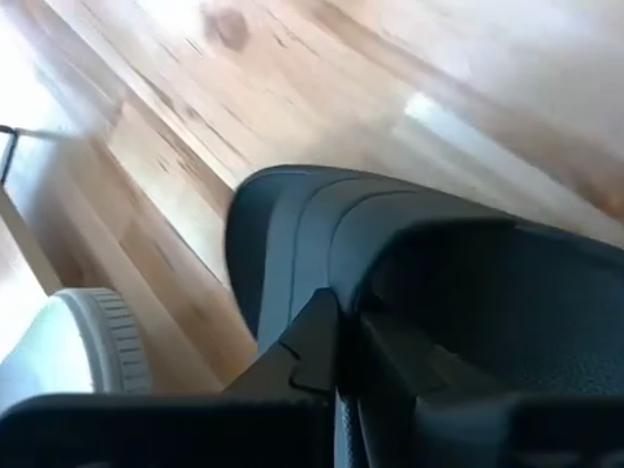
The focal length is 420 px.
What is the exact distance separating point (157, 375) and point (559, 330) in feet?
0.735

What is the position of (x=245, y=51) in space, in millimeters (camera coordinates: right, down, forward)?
(-34, -93, 215)

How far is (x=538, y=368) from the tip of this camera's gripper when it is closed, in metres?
0.064

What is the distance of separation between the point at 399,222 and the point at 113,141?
24.6cm

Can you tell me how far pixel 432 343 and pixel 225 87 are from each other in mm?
190

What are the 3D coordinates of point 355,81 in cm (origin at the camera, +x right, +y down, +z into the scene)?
(1.9, -6.5, 18.1)

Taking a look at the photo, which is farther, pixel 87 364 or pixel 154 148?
pixel 154 148

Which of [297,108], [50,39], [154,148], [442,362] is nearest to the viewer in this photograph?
[442,362]

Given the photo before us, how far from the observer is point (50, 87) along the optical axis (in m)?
0.328

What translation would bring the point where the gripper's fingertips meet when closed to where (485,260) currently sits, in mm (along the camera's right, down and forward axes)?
(45, -12, 25)

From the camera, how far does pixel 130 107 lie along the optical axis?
270mm

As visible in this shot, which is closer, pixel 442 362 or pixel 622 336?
pixel 442 362

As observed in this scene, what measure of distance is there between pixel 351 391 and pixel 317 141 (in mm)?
126

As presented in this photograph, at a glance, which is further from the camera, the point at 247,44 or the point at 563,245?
the point at 247,44

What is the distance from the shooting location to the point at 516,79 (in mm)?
146

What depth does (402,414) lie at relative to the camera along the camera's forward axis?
62 millimetres

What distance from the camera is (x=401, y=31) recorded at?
16.9cm

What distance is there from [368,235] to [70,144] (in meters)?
0.294

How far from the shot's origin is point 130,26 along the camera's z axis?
268 mm

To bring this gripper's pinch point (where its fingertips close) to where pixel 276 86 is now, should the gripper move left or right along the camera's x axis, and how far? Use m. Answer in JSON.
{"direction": "left", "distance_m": 0.027}

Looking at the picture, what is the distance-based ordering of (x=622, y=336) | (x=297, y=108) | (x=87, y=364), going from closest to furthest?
(x=622, y=336), (x=87, y=364), (x=297, y=108)

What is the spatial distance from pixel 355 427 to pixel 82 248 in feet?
0.918

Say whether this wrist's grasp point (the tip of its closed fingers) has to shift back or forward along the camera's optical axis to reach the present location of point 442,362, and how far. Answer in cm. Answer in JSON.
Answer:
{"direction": "back", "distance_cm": 4.3}

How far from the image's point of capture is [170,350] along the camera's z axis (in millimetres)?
252

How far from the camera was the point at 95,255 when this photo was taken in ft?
0.969

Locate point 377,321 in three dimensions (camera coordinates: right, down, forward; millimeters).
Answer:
(13, 17, 82)

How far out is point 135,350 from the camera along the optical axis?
0.579 feet
